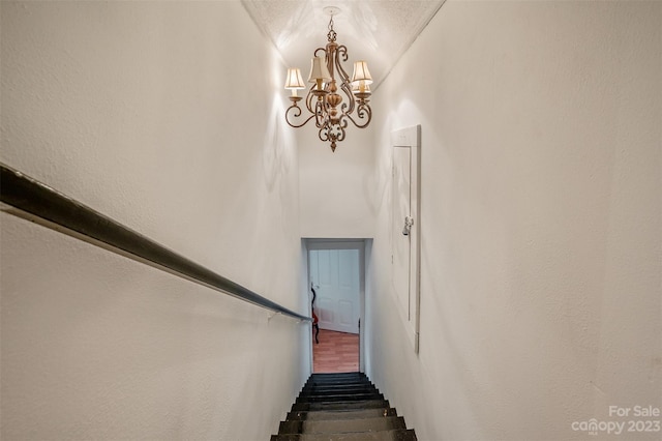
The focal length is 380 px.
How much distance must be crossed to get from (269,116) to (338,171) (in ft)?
5.73

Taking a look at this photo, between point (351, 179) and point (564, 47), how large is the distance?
11.3 feet

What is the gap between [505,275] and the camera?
48.9 inches

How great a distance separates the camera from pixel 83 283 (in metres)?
0.72

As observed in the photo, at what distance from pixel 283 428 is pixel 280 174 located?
6.19 ft

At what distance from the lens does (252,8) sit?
2086 millimetres

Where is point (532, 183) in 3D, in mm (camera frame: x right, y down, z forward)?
(564, -103, 1073)

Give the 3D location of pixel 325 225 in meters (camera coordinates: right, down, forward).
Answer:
(-0.07, 0.05, 4.40)

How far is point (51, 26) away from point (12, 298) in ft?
1.49

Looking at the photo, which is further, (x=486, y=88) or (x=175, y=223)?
(x=486, y=88)

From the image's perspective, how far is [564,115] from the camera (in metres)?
0.93

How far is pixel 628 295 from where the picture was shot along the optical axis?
75cm

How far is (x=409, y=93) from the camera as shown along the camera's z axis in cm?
257

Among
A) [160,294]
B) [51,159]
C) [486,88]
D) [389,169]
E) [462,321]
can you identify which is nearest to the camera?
[51,159]

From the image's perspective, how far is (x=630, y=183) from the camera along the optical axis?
2.42 feet

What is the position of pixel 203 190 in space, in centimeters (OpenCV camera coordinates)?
(-46, -11, 137)

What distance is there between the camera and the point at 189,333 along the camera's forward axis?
1207 mm

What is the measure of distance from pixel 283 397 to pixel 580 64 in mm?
2891

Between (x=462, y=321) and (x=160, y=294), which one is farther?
(x=462, y=321)

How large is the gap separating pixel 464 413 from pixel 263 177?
1685mm

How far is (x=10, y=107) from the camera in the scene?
0.58 metres

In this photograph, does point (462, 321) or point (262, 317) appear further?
point (262, 317)

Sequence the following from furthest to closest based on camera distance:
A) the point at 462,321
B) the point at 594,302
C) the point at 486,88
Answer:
the point at 462,321
the point at 486,88
the point at 594,302
